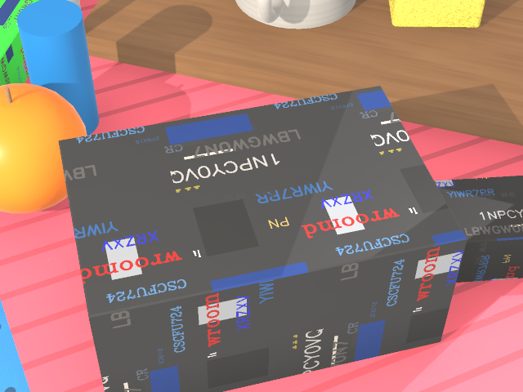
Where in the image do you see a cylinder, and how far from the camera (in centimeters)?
(60, 54), 54.2 centimeters

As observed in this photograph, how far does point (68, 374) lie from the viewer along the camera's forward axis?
0.470 m

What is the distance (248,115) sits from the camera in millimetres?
483

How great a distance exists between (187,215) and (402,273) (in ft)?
0.345

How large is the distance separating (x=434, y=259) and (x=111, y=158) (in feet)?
0.547

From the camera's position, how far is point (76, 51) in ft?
1.798

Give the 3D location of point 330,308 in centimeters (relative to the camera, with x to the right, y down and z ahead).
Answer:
(3.3, 5.4, 43.5)

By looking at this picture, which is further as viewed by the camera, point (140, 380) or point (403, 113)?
point (403, 113)

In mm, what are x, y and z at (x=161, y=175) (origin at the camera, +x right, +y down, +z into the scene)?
(-49, -10, 451)

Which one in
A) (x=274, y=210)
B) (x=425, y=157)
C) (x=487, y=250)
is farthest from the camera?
(x=425, y=157)

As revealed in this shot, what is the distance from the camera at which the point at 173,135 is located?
0.471 metres

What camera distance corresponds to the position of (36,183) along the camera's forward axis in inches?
19.94

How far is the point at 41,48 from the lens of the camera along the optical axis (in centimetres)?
53.8

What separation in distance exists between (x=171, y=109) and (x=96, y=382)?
21.4 cm

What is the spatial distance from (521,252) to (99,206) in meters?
0.230

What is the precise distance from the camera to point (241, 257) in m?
0.415

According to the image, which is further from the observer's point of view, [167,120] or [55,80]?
[167,120]

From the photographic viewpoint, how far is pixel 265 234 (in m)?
0.425
